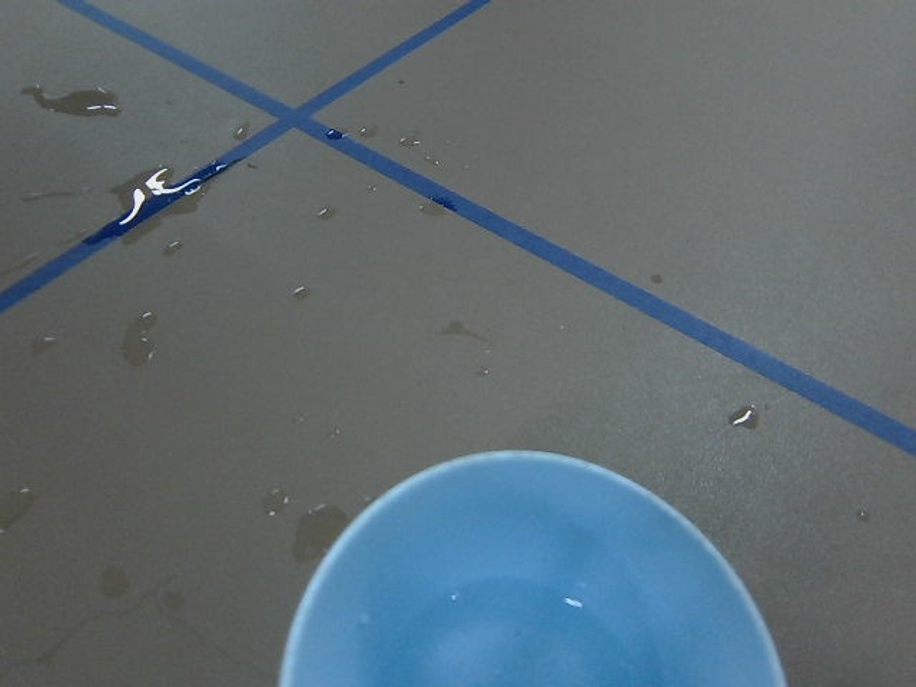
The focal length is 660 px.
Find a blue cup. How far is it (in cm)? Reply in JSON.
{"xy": [507, 568], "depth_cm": 16.1}
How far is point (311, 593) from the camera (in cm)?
11.3
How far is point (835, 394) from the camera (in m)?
0.230
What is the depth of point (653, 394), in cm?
23.0
